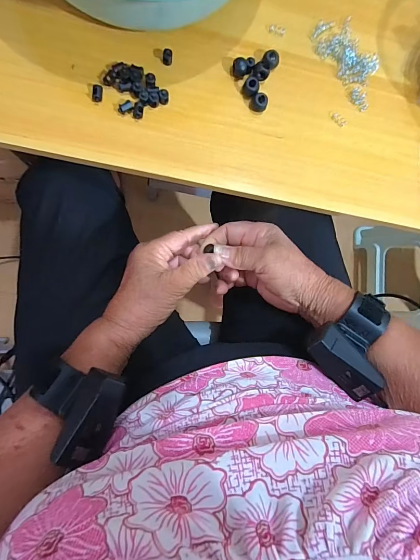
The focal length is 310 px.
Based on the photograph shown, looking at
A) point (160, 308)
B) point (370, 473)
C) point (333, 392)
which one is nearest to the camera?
point (370, 473)

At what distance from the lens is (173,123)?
1.083 ft

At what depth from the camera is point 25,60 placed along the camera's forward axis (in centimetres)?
31.1

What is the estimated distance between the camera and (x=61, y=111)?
313mm

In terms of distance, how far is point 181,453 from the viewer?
0.631ft

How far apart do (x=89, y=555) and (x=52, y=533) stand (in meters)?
0.025

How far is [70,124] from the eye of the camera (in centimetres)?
31.3

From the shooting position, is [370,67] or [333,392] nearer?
[333,392]

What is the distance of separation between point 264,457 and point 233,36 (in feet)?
1.303

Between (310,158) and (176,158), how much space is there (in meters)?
0.147

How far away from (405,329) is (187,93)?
31.6cm

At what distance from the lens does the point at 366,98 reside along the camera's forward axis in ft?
1.160

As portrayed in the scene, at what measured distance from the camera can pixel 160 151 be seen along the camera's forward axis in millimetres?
327

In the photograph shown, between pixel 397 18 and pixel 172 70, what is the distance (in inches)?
10.61

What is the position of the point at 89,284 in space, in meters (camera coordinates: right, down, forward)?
(-0.129, 0.005, 0.333)

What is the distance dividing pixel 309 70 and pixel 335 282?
23.9 centimetres

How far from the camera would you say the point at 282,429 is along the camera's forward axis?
0.195 metres

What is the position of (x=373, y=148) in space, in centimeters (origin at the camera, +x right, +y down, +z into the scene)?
(18.6, -15.0, 35.7)

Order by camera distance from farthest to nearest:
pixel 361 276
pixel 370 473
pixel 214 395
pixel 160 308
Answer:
pixel 361 276
pixel 160 308
pixel 214 395
pixel 370 473

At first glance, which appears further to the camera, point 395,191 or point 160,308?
point 395,191

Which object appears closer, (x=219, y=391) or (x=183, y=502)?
(x=183, y=502)

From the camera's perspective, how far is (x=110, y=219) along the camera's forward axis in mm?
357

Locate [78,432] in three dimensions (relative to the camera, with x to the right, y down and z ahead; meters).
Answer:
(-0.095, 0.110, 0.225)
